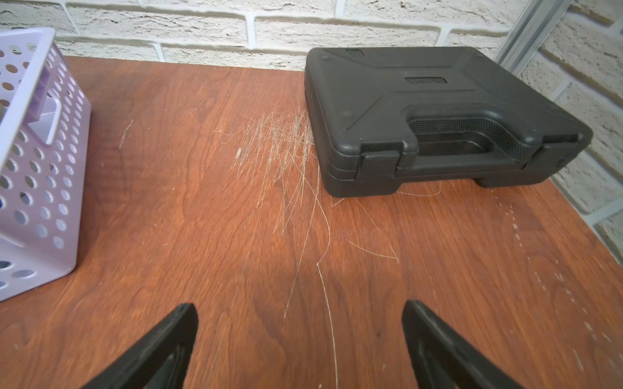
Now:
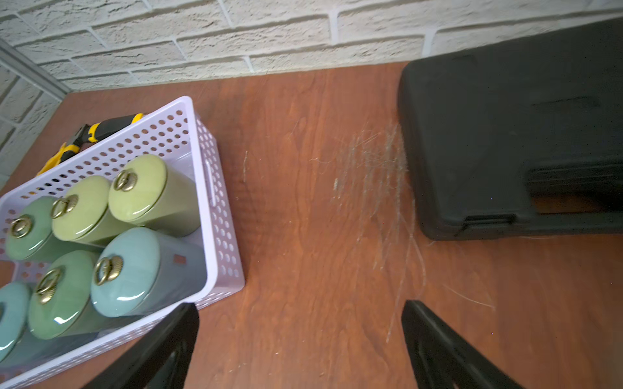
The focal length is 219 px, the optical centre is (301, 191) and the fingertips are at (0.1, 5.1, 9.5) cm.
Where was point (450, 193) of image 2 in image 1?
[346, 127]
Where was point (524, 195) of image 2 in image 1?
[409, 130]
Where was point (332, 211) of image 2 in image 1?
[230, 177]
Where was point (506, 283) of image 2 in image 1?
[405, 234]
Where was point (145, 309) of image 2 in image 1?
out of view
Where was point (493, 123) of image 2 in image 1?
[379, 85]
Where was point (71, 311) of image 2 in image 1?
out of view
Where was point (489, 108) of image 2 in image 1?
[375, 77]
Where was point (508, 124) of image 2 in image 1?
[390, 86]
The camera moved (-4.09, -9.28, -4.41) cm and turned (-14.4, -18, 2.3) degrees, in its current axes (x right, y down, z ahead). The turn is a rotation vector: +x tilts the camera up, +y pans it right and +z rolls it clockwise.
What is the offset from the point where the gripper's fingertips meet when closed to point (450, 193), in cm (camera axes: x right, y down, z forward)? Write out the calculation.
Match in image 1: (346, 127)
Lens distortion: small
With the camera's turn undone = (346, 127) rotated by (14.4, 18, -2.3) degrees = (433, 42)
Shift in y = 42 − 193 = -151 px
Pixels from centre = 42 − 191 = -149 px
Depth = (focal length × move down − pixels from centre × move ahead) / shift = (219 × (-9.28) − (-149) × (-4.41)) / (-151) = (-2032.32 − 657.09) / (-151) = -2689.41 / (-151) = 17.8 cm
Right of the camera = (x − centre x) × depth / focal length = (450 − 301) × 17.8 / 219 = 12.1 cm
Down from the camera = (y − centre y) × depth / focal length = (193 − 191) × 17.8 / 219 = 0.2 cm
From the fingertips = (right, down, depth) − fingertips = (12.1, 0.2, 17.8) − (0.1, 5.1, 9.5) = (12.0, -4.9, 8.3) cm
If I closed now, would that point be between the fingertips? no
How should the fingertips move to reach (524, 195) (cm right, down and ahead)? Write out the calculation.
Match in image 1: (409, 130)
Lens distortion: small
With the camera's turn undone = (409, 130) rotated by (14.4, 18, -2.3) degrees = (535, 28)
Shift in y = 28 − 195 = -167 px
Pixels from centre = 28 − 191 = -163 px
Depth = (focal length × move down − pixels from centre × move ahead) / shift = (219 × (-9.28) − (-163) × (-4.41)) / (-167) = (-2032.32 − 718.83) / (-167) = -2751.15 / (-167) = 16.5 cm
Right of the camera = (x − centre x) × depth / focal length = (524 − 301) × 16.5 / 219 = 16.8 cm
Down from the camera = (y − centre y) × depth / focal length = (195 − 191) × 16.5 / 219 = 0.3 cm
From the fingertips = (right, down, depth) − fingertips = (16.8, 0.3, 16.5) − (0.1, 5.1, 9.5) = (16.7, -4.8, 7.0) cm
If I closed now, would that point be between the fingertips? no
